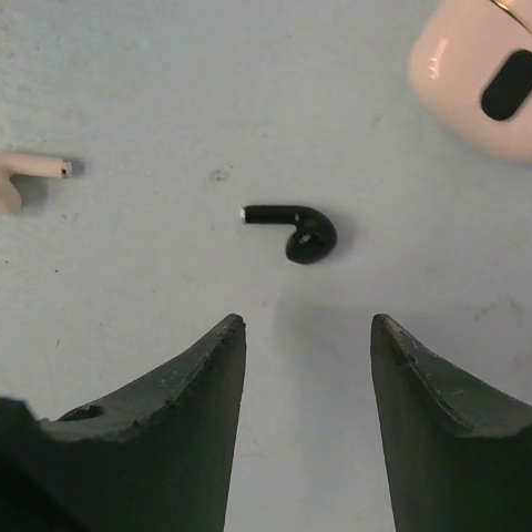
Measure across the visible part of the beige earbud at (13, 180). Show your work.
True size ≈ 1.7 cm
Edge pixels: (13, 153), (13, 211)
Size in the image = 211 - 153 = 58 px
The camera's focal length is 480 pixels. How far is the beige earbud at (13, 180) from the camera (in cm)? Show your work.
Distance from the camera = focal length * true size / size in the image = 480 * 1.7 / 58 = 14.1 cm
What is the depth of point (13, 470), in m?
0.040
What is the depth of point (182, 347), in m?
0.173
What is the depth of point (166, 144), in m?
0.150
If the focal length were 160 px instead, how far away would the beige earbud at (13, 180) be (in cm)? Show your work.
Distance from the camera = focal length * true size / size in the image = 160 * 1.7 / 58 = 4.7 cm
